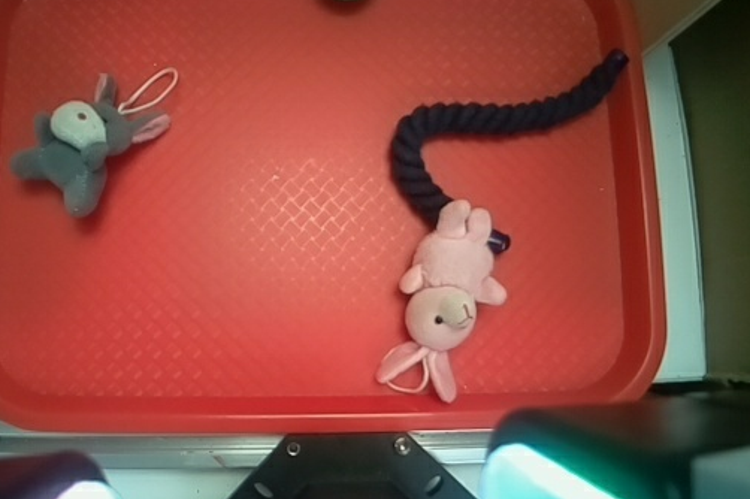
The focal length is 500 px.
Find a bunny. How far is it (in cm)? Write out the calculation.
Pixel: (447, 278)
Endpoints: (400, 279), (476, 318)
Size in pixels = √((476 − 400)² + (318 − 279)²) = 85 px
Real size ≈ 4.6 cm
Distance = focal length × real size ÷ size in pixels = 500 × 4.6 ÷ 85 = 27.1 cm
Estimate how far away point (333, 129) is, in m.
0.296
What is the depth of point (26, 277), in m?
0.287
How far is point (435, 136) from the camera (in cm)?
29.8
